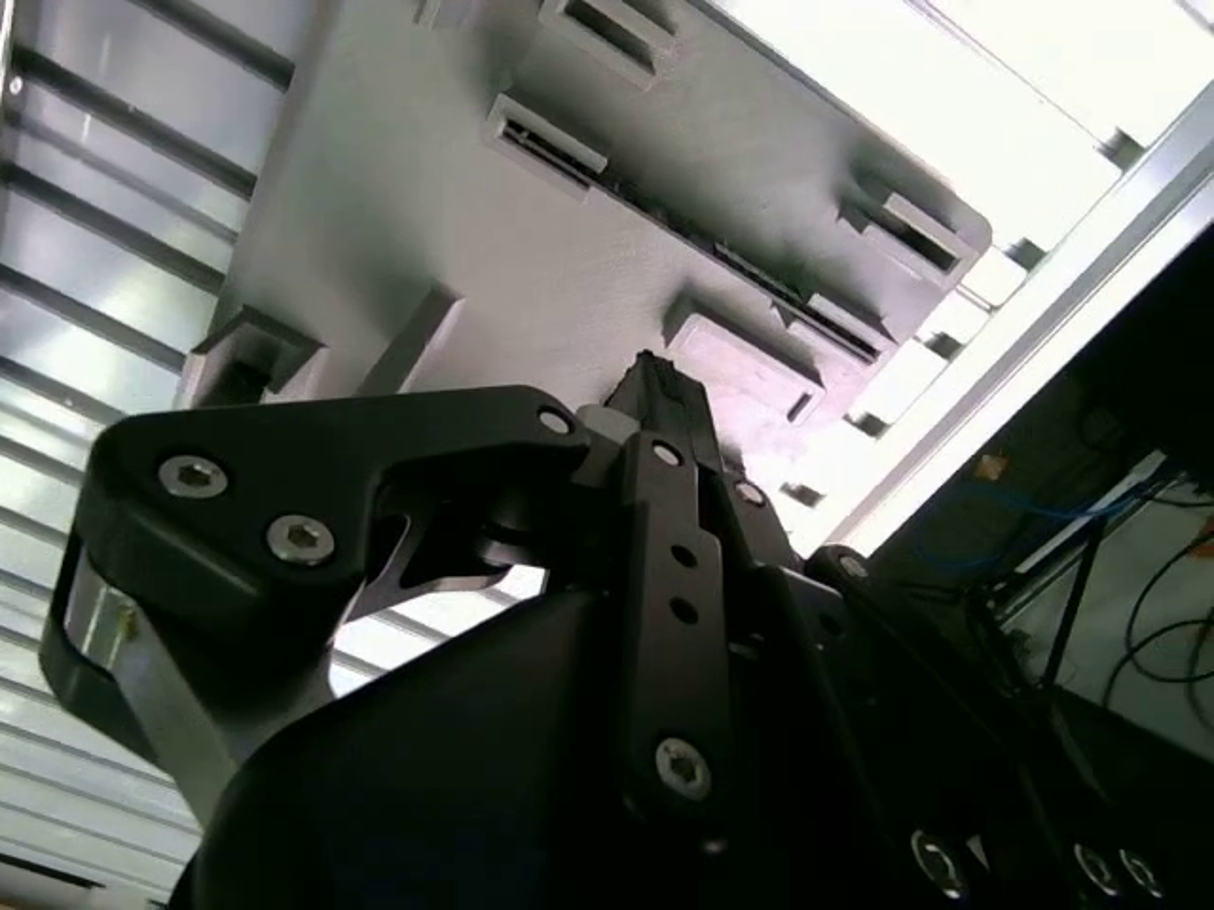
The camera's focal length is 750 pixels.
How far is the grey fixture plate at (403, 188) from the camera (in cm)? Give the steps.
Physical size ~ 22.4 cm
Edge pixels: (268, 164), (971, 261)
Size in the image = sqrt((971 - 268)**2 + (261 - 164)**2) = 710 px
Depth = focal length * physical size / size in the image = 750 * 22.4 / 710 = 23.7 cm
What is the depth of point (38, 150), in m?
0.248
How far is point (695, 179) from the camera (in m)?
0.238
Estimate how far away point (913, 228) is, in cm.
22.5
